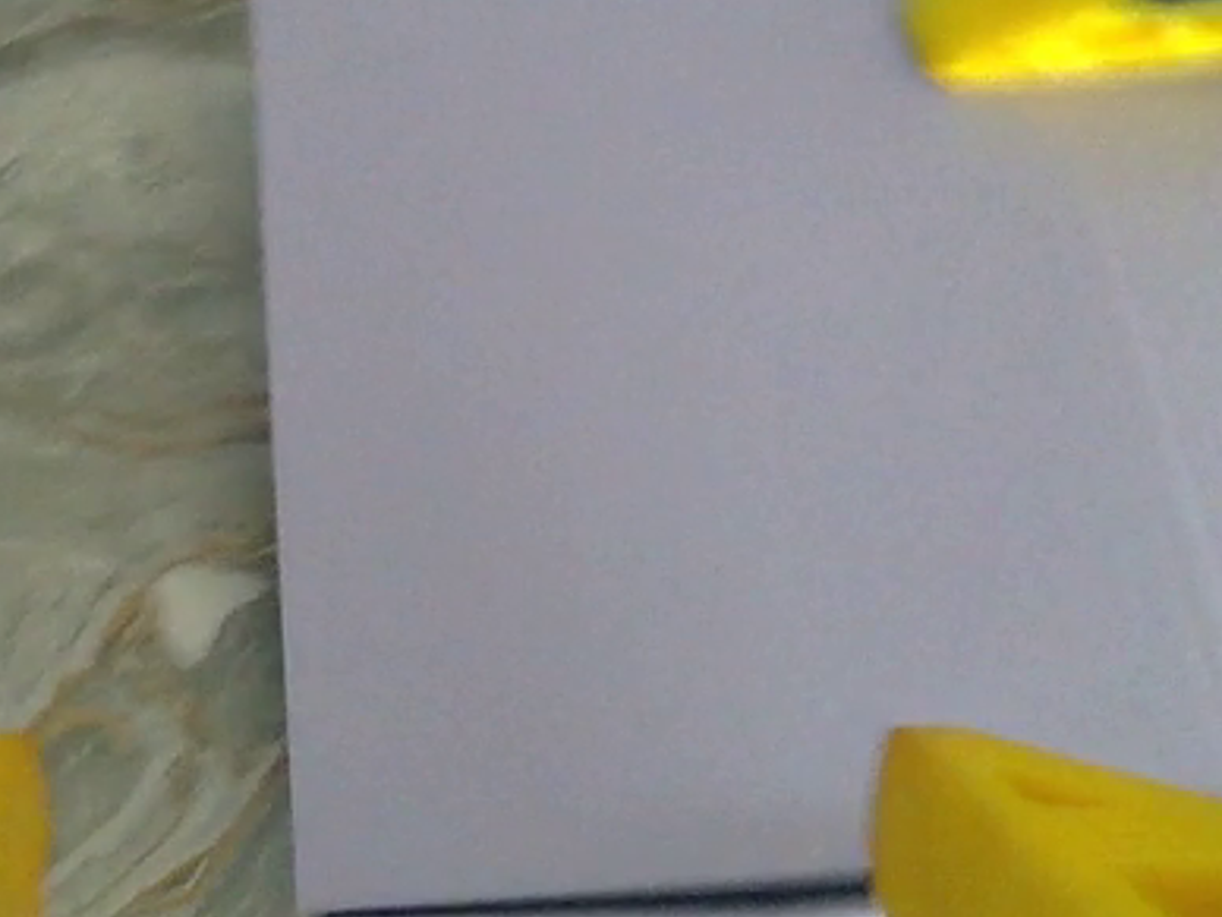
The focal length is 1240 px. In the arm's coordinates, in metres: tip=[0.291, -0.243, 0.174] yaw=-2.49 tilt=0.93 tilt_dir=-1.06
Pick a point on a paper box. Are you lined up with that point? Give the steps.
Paper box: at (738, 464)
Spot straight below the gripper: (323, 891)
Offset right in the picture ≈ 0.057 m
Offset up in the picture ≈ 0.058 m
Picture right, in the arm's axes = (cos(yaw), sin(yaw)) = (cos(-2.49), sin(-2.49)) = (-0.795, -0.606)
Picture up, in the arm's axes = (-sin(yaw), cos(yaw)) = (0.606, -0.795)
Move = offset right · picture right + offset up · picture up = 0.057 · (-0.795, -0.606) + 0.058 · (0.606, -0.795) = (-0.010, -0.081) m
Target = tip + move = (0.291, -0.243) + (-0.010, -0.081) = (0.281, -0.324) m
Length of the move = √((-0.010)² + (-0.081)²) = 0.082 m
Lined up (within 0.02 m)? 0.082 ≥ 0.02, so no
